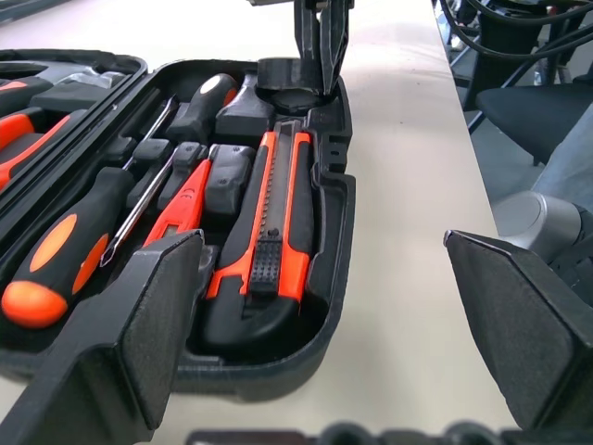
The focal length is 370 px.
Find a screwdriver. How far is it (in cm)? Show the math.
Pixel: (62, 260)
Endpoints: (53, 225), (99, 258)
Apparent span = sqrt((99 - 53)^2 + (258 - 225)^2) = 57 px
Physical span ≈ 2.3 cm
Depth = focal length * physical span / apparent span = 370 * 2.3 / 57 = 14.9 cm
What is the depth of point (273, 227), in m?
0.163
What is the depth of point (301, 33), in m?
0.242
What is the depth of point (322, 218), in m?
0.166
